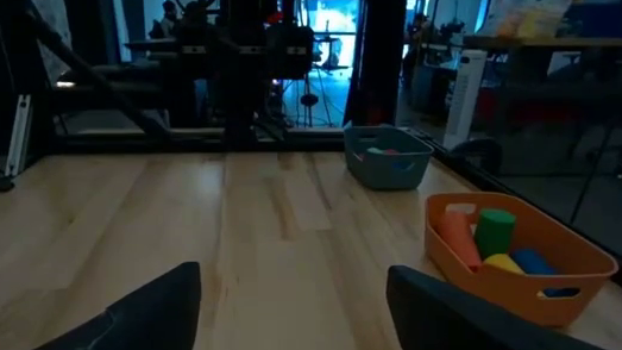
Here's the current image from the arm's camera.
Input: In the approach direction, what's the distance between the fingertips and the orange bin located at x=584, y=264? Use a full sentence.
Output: The forward offset of the orange bin located at x=584, y=264 from the gripper's fingertips along the gripper's axis is 18.9 centimetres.
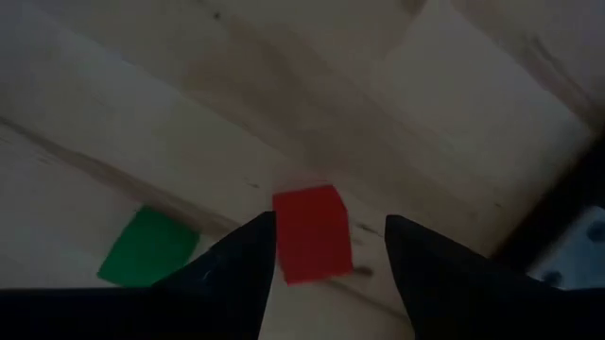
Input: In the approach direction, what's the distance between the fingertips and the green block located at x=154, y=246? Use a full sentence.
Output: The forward offset of the green block located at x=154, y=246 from the gripper's fingertips along the gripper's axis is 2.0 centimetres.
